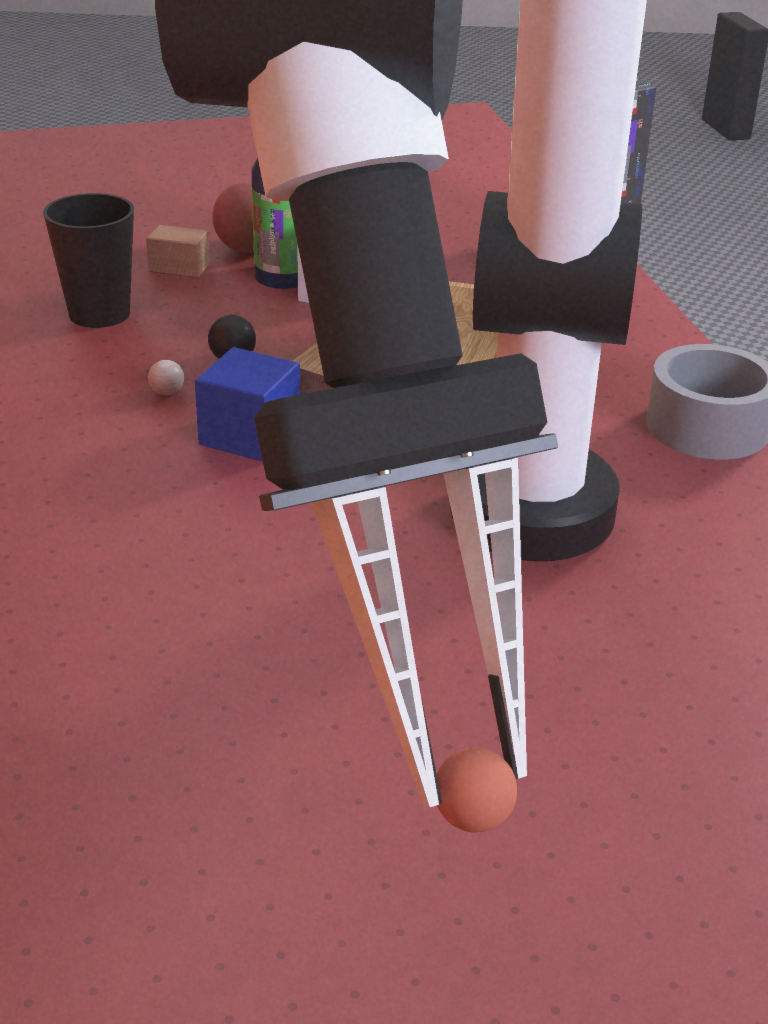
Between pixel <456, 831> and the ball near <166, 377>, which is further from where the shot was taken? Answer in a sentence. Of the ball near <166, 377> and pixel <456, 831>, the one with the larger depth is the ball near <166, 377>.
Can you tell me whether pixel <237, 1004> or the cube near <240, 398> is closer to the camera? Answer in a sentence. Comparing pixel <237, 1004> with the cube near <240, 398>, the nearer to the camera is pixel <237, 1004>.
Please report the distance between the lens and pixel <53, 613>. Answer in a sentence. From the look of it, pixel <53, 613> is 88.5 cm from the camera.
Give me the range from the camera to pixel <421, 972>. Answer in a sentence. Relative to the camera, pixel <421, 972> sits at a depth of 66.8 cm.
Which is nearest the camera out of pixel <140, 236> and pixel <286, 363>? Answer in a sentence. Of pixel <140, 236> and pixel <286, 363>, the one in front from the camera's view is pixel <286, 363>.
